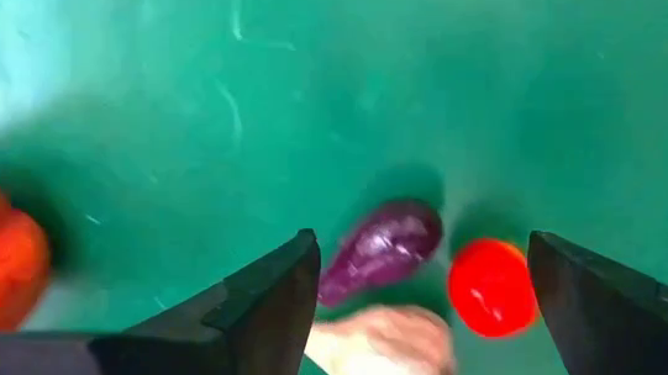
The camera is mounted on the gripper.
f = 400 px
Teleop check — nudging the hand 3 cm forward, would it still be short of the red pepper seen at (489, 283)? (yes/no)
no
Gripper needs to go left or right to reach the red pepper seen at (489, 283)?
right
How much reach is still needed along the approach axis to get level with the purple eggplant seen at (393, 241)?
~0.021 m
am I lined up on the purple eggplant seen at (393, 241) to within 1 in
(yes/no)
yes
